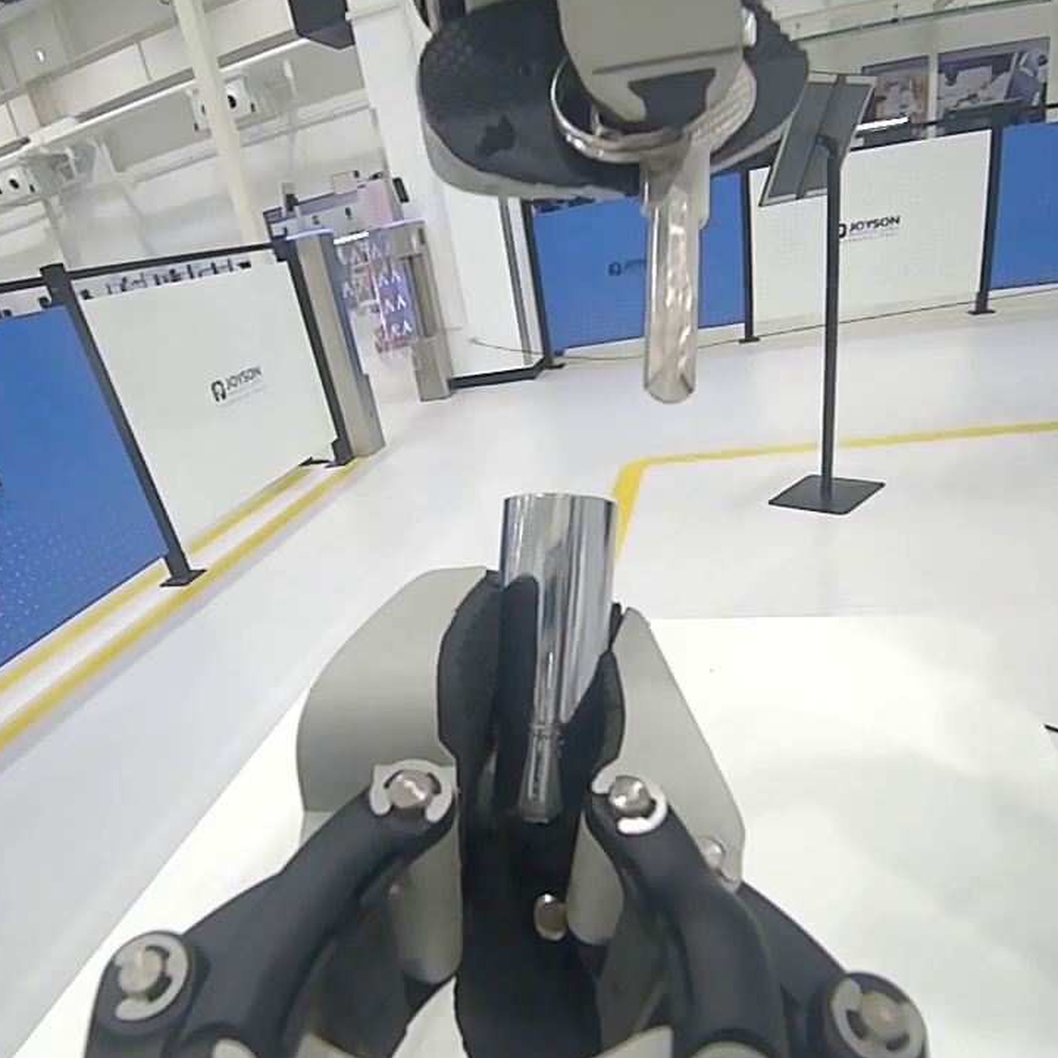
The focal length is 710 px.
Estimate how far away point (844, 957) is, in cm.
35.8
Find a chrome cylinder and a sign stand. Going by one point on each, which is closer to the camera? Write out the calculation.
Chrome cylinder: at (557, 538), depth ~ 11.8 cm
Sign stand: at (819, 134), depth ~ 190.6 cm
Comparison: 11.8 < 190.6
Closer to the camera: chrome cylinder
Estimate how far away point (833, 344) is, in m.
2.150
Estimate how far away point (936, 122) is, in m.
4.023
